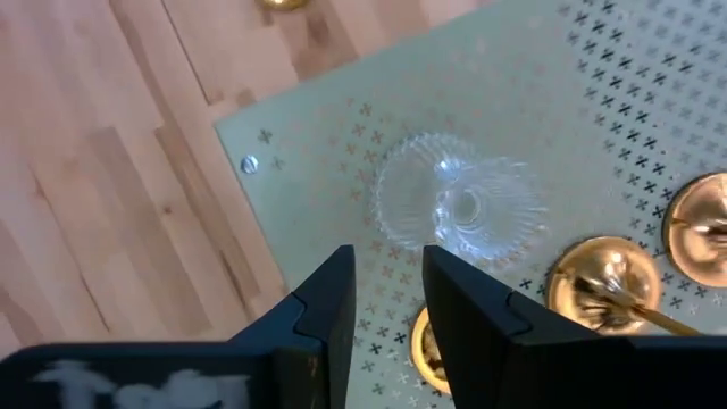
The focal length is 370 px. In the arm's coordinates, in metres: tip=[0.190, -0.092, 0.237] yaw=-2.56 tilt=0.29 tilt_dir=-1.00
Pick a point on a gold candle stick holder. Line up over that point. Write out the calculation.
Gold candle stick holder: pixel (695, 222)
Going straight down, the gripper lands at: (379, 222)
Error right in the picture ≈ 0.182 m
Error up in the picture ≈ 0.001 m
Picture right, in the arm's axes = (cos(yaw), sin(yaw)) = (cos(-2.56), sin(-2.56)) = (-0.836, -0.549)
Picture up, in the arm's axes = (-sin(yaw), cos(yaw)) = (0.549, -0.836)
Move = error right × picture right + error up × picture up = 0.182 × (-0.836, -0.549) + 0.001 × (0.549, -0.836) = (-0.152, -0.101) m
Target = tip + move = (0.190, -0.092) + (-0.152, -0.101) = (0.038, -0.193) m
Length of the move = √((-0.152)² + (-0.101)²) = 0.182 m
Lined up before the move (within 0.02 m)? 0.182 ≥ 0.02, so no
